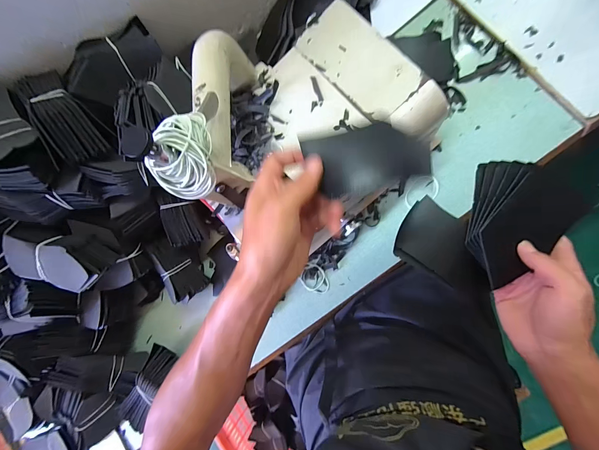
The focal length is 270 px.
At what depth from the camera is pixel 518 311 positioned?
298 millimetres

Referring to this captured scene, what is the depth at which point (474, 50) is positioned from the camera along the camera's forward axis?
48.1cm

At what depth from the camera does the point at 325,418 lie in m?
0.380

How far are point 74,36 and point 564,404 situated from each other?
759 millimetres

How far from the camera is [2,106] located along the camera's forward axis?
16.24 inches

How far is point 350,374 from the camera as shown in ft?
1.386

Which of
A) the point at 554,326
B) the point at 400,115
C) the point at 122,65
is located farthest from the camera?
the point at 122,65

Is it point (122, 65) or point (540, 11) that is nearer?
point (122, 65)

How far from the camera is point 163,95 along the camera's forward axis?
379 millimetres

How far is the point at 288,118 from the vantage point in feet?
1.304

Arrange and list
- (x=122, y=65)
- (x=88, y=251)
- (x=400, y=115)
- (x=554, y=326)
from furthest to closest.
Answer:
(x=88, y=251) → (x=122, y=65) → (x=400, y=115) → (x=554, y=326)

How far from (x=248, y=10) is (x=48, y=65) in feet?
1.156

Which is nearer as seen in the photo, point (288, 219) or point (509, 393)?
point (288, 219)

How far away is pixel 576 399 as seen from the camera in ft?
0.840

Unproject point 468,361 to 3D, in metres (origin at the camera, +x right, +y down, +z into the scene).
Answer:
(0.243, 0.197, 0.392)

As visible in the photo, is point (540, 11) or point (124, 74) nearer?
point (124, 74)

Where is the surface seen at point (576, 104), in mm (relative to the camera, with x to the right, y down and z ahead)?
(450, -195, 443)

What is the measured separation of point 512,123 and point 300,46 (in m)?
0.378

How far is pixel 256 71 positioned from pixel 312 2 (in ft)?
0.655

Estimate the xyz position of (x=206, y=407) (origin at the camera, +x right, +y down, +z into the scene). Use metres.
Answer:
(-0.090, 0.175, 0.261)

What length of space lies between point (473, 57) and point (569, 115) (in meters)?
0.182

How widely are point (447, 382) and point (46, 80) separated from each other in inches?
28.50

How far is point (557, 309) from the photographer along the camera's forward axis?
10.08 inches
